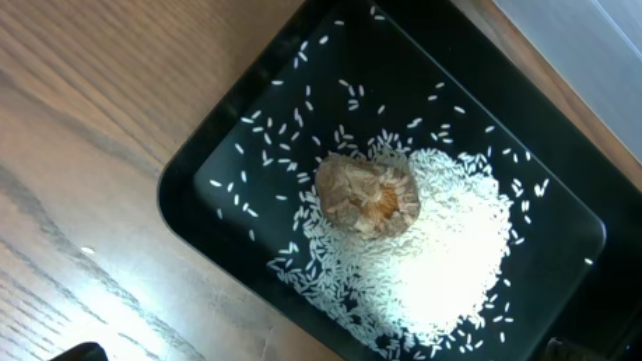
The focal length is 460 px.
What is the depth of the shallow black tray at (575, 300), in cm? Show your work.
Physical size ≈ 28.2 cm
Opposite edges: (251, 66), (613, 343)
Apparent size = √((613 - 251)² + (343 - 66)²) = 456 px
Distance from the camera = focal length · physical size / apparent size = 460 · 28.2 / 456 = 28.4 cm
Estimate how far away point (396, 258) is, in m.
0.283
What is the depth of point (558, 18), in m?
0.271
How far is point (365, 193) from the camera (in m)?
0.258
